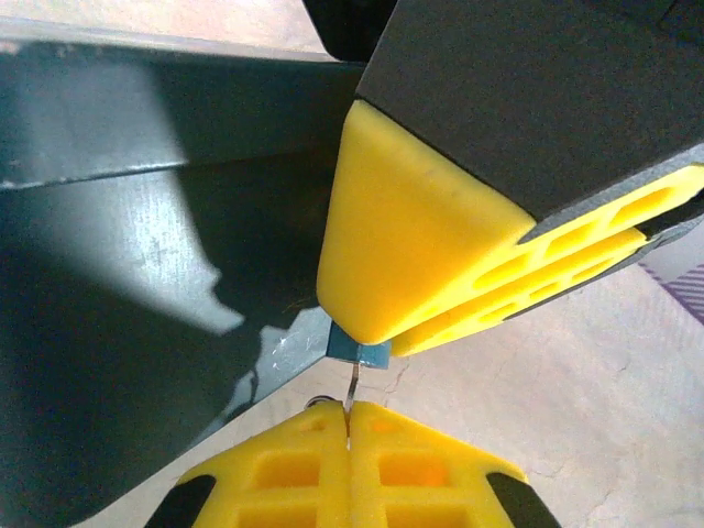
Operator: Quick one: depth of the padlock at pixel <376, 355>?
A) 9.3 cm
B) 4.7 cm
Robot: A) 9.3 cm
Operator: I wonder if the spot at <464, 353> is further away from the camera than the spot at <168, 178>.
A) Yes
B) No
Robot: A) Yes
Operator: How far does the camera sit from the spot at <597, 415>?
A) 43.5 cm
B) 27.9 cm
Robot: B) 27.9 cm
Operator: depth of the spot at <493, 284>
A) 2.8 cm
B) 4.6 cm
C) 12.3 cm
D) 7.5 cm
Robot: D) 7.5 cm
Operator: If I'm looking through this camera, how far away is the spot at <482, 144>?
A) 3.9 cm
B) 6.2 cm
Robot: B) 6.2 cm
Operator: what depth is the spot at <365, 287> at
A) 7.7 cm
B) 11.6 cm
Robot: A) 7.7 cm
Operator: How far is the spot at <129, 331> from me, looking through this camera?
A) 6.7 cm
B) 4.3 cm
C) 2.7 cm
Robot: A) 6.7 cm
